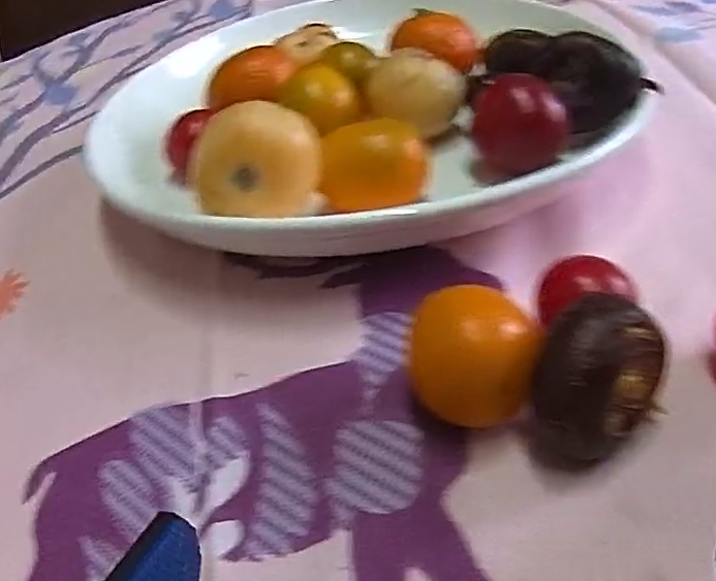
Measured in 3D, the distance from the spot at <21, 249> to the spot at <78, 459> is 138mm.
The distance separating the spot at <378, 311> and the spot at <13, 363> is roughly 141mm.
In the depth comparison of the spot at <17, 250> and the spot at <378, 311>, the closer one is the spot at <378, 311>.
